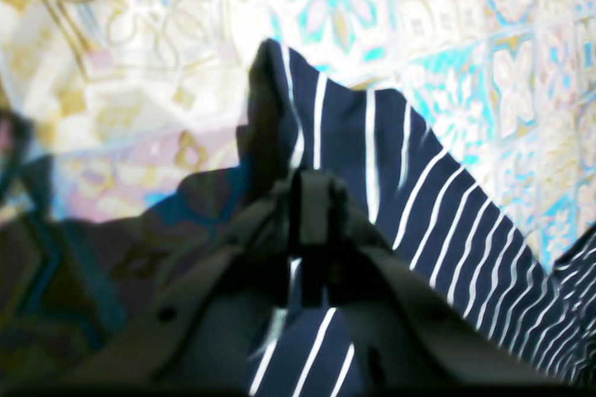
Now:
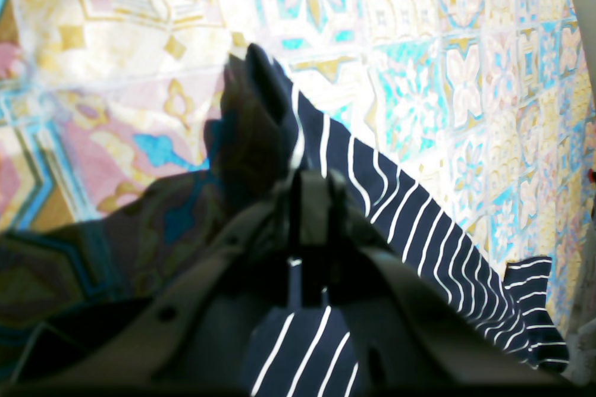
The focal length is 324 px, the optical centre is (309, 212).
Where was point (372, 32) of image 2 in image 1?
[407, 45]
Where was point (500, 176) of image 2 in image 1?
[554, 183]
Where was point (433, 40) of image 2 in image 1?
[479, 43]
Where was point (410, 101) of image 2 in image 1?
[450, 117]
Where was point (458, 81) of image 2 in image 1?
[507, 85]
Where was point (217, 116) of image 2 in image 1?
[234, 163]
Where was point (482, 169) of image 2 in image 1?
[533, 179]
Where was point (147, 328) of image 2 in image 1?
on the gripper
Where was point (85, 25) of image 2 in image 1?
[85, 87]
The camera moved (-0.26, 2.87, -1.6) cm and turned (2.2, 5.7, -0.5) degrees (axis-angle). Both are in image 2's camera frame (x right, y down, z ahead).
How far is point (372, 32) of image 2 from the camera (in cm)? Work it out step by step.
Same point in image 1: (407, 45)
Lens distortion: small
Corrected for the turn = (407, 45) rotated by (-2.2, -5.7, 0.5) degrees = (373, 65)
Parallax in y = 65 - 32 = 33 px
Pixels from centre = 65 - 212 = -147 px
Depth = (focal length * move down - pixels from centre * move ahead) / parallax = (324 * 2.87 - (-147) * (-1.6)) / 33 = (929.88 - 235.2) / 33 = 694.68 / 33 = 21.1 cm
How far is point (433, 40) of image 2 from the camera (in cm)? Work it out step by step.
Same point in image 1: (479, 43)
Lens distortion: small
Corrected for the turn = (479, 43) rotated by (-2.2, -5.7, 0.5) degrees = (438, 67)
Parallax in y = 67 - 40 = 27 px
Pixels from centre = 67 - 212 = -145 px
Depth = (focal length * move down - pixels from centre * move ahead) / parallax = (324 * 2.87 - (-145) * (-1.6)) / 27 = (929.88 - 232) / 27 = 697.88 / 27 = 25.8 cm
